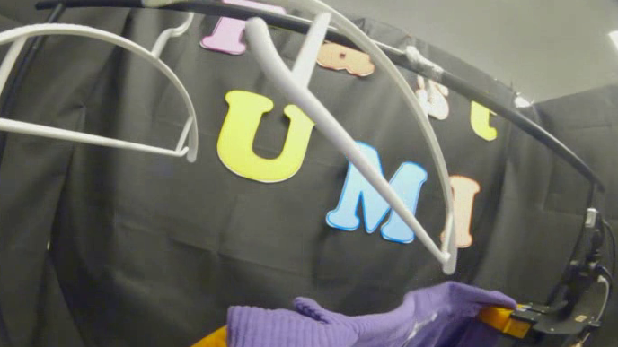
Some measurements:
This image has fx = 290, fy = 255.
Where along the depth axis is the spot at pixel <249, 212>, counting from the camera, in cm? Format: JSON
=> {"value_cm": 75.8}
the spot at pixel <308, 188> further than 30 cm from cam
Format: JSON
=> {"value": true}
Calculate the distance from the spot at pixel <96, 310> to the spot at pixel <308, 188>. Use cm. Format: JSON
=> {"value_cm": 81.6}
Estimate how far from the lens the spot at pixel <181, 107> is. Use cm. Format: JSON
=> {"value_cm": 78.6}
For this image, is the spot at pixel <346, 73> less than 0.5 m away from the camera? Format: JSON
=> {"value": false}
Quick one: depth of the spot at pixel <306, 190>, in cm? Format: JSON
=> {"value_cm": 81.1}
